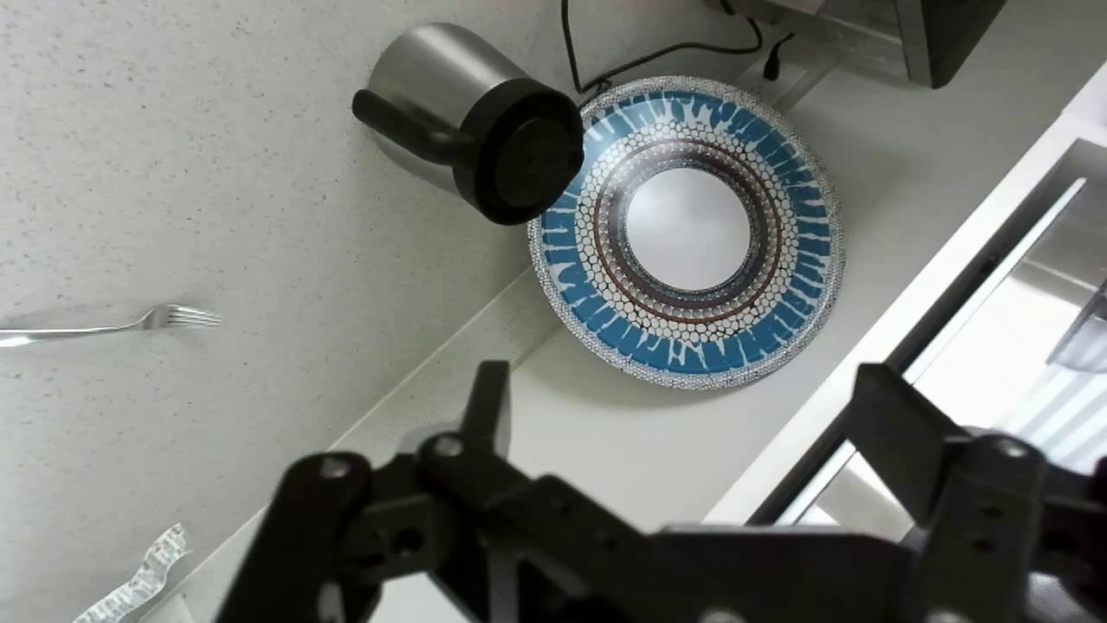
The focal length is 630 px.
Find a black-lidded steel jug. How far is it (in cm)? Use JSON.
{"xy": [476, 113], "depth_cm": 54.1}
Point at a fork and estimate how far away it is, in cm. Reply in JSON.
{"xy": [113, 329], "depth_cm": 57.3}
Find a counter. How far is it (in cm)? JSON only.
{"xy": [226, 208], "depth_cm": 59.0}
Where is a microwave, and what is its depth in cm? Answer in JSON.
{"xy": [951, 35], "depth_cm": 69.4}
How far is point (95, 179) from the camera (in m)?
0.506
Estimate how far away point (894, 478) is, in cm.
13.9
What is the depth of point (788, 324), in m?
0.818
